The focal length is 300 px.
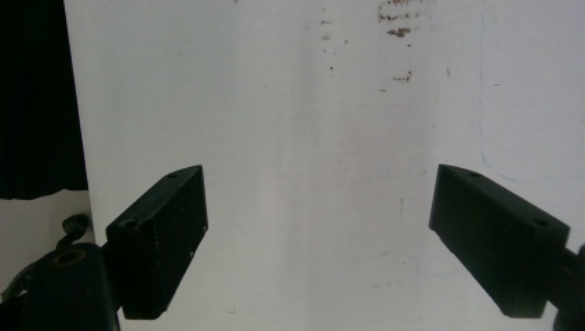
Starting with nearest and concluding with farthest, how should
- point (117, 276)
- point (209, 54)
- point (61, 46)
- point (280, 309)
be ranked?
point (117, 276) → point (209, 54) → point (280, 309) → point (61, 46)

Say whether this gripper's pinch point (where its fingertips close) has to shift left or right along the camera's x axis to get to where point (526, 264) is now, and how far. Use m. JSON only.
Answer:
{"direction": "right", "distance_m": 0.043}

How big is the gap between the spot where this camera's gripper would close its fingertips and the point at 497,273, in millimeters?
61

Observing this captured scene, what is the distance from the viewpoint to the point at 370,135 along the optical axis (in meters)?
0.23

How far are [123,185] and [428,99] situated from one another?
23.8 cm

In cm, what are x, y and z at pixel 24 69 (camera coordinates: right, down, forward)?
(-26.1, -9.3, 29.0)

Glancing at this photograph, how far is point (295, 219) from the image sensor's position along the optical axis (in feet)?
0.76

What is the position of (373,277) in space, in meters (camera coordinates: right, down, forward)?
(0.065, 0.090, 0.238)

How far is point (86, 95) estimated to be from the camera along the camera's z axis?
0.713 ft

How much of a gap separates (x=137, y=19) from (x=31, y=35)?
0.16 m

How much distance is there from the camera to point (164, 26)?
0.699ft

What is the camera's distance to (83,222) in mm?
831

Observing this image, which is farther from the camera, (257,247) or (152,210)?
(257,247)

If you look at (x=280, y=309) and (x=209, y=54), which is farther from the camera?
(x=280, y=309)

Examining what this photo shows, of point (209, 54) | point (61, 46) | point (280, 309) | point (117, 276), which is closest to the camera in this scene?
point (117, 276)

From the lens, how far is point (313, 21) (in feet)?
0.71

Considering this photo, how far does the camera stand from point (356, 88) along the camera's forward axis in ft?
0.73

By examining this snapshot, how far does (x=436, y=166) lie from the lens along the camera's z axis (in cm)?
23.0

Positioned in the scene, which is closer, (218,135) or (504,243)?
(504,243)

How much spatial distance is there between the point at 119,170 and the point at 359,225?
0.613ft

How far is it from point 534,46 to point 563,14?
2.9cm

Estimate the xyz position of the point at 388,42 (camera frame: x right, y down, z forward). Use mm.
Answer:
(70, -90, 218)

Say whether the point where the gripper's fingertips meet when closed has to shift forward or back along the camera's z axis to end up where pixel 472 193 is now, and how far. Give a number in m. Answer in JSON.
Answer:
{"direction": "back", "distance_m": 0.030}

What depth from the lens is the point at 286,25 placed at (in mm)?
215

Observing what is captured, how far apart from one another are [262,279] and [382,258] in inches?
3.78

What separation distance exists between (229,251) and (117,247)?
6.90 inches

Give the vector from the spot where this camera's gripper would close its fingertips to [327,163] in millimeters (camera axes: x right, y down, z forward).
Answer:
(18, -8, 115)
